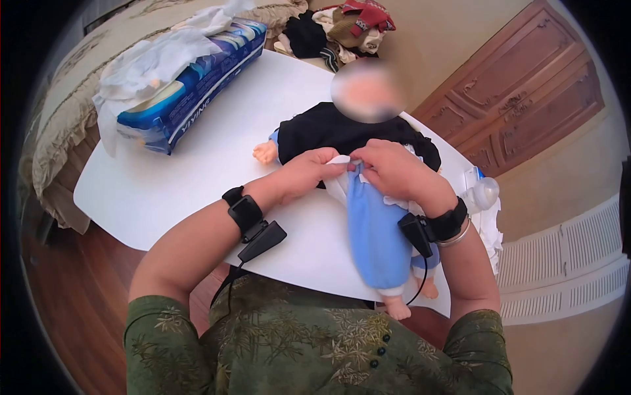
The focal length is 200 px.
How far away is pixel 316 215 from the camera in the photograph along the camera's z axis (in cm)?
32.3

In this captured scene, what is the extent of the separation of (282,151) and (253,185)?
0.281 feet

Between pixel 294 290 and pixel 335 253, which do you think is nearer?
pixel 335 253

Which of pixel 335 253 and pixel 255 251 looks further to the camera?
pixel 335 253

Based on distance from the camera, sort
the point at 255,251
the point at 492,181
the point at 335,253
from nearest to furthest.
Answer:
the point at 255,251 < the point at 335,253 < the point at 492,181

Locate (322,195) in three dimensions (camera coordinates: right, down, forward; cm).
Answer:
(-0.7, -1.9, 32.9)

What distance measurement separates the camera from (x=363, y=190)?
12.58 inches

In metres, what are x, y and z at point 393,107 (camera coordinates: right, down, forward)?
(0.123, -0.182, 0.325)

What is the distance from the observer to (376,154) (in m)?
0.272

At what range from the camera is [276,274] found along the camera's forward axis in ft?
0.939

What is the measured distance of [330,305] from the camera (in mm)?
350

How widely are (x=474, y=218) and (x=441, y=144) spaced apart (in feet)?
0.953

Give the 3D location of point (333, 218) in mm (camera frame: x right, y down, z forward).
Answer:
(11, 18, 329)

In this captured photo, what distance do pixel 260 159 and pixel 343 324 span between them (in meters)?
0.263

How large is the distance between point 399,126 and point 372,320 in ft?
1.044

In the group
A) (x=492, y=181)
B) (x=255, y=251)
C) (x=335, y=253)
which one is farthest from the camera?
(x=492, y=181)

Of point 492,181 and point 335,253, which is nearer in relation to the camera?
point 335,253

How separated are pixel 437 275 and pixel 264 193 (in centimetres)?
35.4

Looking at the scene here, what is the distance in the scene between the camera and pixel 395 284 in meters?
0.301

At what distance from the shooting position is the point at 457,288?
0.244 metres

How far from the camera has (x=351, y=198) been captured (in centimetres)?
31.4

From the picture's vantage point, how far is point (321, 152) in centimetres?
28.8

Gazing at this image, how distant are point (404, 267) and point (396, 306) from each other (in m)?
0.069
